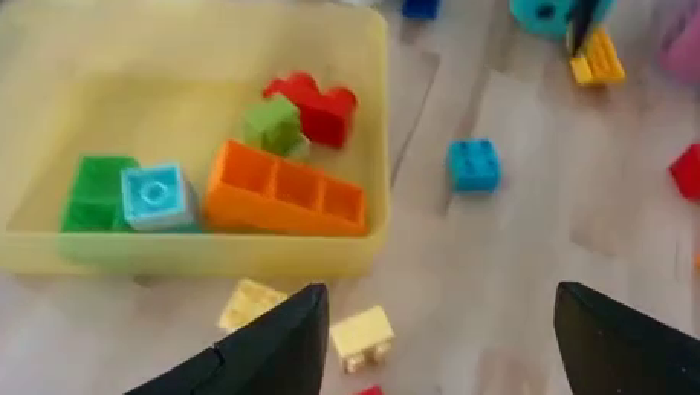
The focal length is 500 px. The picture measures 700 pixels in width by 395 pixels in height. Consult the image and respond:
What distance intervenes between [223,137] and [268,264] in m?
0.12

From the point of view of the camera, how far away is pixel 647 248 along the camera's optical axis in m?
0.33

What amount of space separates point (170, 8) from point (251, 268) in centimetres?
19.5

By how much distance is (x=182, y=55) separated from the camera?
0.40 metres

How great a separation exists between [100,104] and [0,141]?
6.8 centimetres

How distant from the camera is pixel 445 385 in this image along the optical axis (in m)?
0.29

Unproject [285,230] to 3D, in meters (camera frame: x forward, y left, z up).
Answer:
(0.326, 0.041, -0.022)

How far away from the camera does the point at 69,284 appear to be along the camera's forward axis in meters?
0.32

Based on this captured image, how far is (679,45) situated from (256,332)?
0.46 m

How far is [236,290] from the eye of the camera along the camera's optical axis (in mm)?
320

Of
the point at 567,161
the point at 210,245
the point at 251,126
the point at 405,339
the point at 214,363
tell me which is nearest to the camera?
the point at 214,363

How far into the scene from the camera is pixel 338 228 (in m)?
0.32

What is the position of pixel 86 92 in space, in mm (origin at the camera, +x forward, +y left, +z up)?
(402, 200, 80)

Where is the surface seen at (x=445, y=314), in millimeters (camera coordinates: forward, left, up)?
(310, -61, -75)

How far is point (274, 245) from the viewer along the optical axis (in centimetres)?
28.1

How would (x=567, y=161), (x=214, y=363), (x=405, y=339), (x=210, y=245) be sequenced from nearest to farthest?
(x=214, y=363), (x=210, y=245), (x=405, y=339), (x=567, y=161)

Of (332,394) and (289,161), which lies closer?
(332,394)

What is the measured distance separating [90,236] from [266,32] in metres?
0.19

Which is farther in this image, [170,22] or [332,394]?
[170,22]

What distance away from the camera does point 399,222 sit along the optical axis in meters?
0.34

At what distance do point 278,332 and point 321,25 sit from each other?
0.33 m

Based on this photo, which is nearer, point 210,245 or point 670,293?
point 210,245

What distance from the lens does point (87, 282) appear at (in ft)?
1.06
